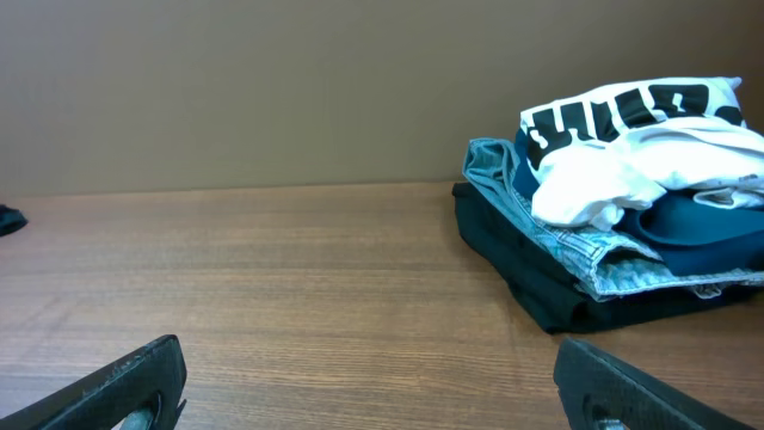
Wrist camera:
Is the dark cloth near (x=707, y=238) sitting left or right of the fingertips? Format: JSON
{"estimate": "right"}
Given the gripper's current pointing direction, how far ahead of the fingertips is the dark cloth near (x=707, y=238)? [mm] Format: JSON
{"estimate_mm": 174}
